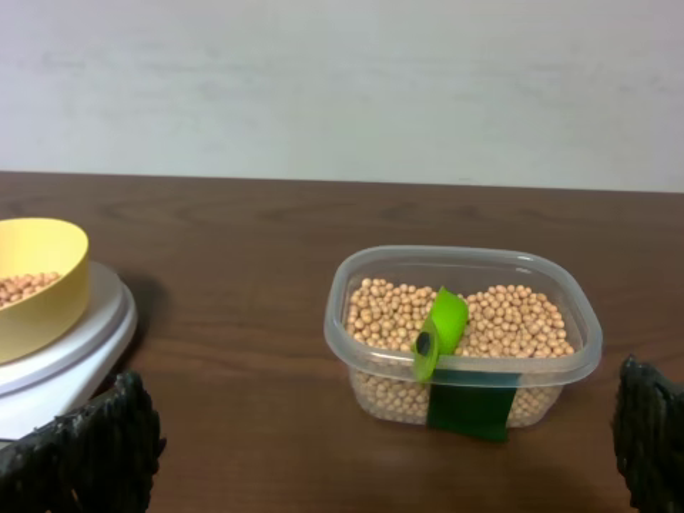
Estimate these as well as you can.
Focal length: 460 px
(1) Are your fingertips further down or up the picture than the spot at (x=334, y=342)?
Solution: down
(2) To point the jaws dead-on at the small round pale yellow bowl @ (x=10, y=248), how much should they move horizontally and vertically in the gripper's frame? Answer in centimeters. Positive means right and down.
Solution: [-26.1, 6.1]
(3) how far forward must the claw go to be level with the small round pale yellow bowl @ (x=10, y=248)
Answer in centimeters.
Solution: 22.4
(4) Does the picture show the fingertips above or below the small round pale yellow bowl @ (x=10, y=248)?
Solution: below
